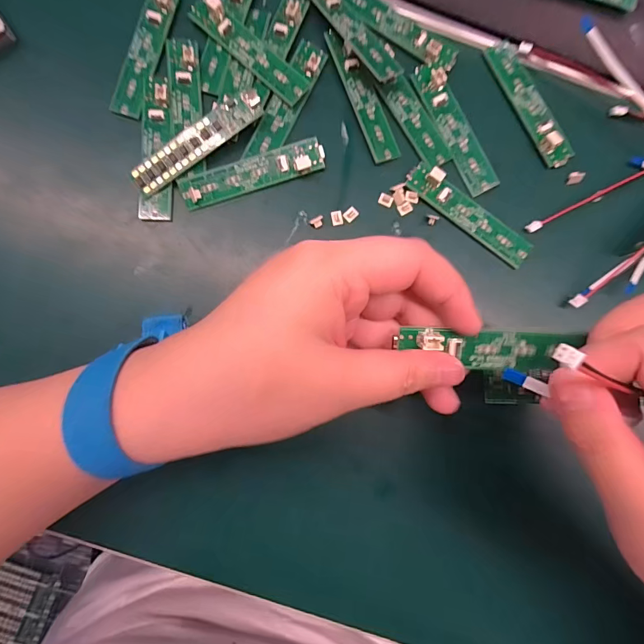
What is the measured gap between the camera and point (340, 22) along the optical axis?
227 millimetres

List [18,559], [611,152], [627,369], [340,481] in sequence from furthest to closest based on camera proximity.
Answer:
[18,559], [611,152], [340,481], [627,369]

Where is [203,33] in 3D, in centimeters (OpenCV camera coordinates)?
(-7.0, -16.9, 23.0)

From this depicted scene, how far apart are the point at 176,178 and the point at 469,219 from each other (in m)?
0.17

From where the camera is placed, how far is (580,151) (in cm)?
24.4

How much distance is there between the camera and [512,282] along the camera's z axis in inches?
9.13

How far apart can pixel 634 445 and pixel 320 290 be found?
0.378 ft

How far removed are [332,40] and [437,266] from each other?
0.18 m

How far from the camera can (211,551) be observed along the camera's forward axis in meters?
0.21

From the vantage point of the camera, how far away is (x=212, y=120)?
0.716ft

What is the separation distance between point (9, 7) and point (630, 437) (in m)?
0.39

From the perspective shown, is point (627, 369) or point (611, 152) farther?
point (611, 152)

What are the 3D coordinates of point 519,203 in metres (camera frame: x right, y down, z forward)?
(0.120, -0.072, 0.238)

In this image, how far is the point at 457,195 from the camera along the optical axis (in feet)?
0.76

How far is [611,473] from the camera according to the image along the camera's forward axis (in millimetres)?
128

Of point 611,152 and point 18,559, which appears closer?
point 611,152

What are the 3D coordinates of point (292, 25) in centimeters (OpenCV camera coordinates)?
(-1.7, -17.5, 23.2)

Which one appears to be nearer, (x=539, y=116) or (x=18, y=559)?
(x=539, y=116)

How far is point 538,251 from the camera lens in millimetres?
234

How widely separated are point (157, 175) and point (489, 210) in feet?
0.64

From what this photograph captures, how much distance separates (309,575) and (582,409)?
0.561ft

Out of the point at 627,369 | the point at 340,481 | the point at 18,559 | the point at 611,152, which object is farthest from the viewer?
the point at 18,559

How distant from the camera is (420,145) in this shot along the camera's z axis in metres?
0.23
